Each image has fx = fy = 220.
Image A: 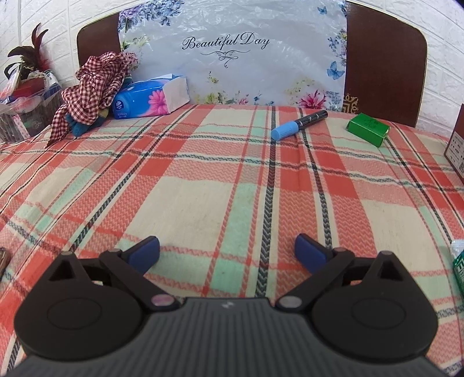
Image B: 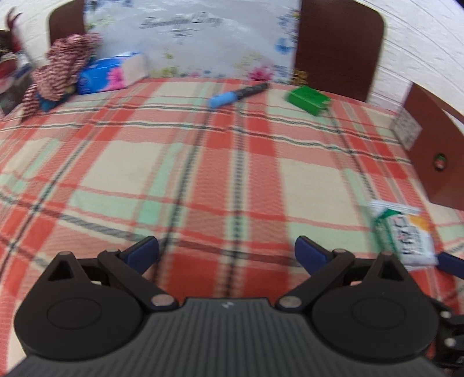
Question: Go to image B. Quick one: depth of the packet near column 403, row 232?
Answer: around 13.4 cm

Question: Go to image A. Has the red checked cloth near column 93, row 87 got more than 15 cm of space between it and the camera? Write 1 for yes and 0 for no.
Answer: 1

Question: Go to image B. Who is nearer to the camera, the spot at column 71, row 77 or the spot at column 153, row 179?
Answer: the spot at column 153, row 179

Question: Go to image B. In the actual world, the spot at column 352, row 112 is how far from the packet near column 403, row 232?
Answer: around 28.0 cm

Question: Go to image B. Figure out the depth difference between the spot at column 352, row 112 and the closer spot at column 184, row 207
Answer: around 16.1 cm

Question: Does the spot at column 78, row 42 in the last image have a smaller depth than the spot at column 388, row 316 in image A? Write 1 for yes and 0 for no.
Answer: 0

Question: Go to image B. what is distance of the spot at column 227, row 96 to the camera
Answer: around 29.7 cm

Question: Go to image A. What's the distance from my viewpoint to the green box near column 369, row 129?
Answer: around 25.9 cm

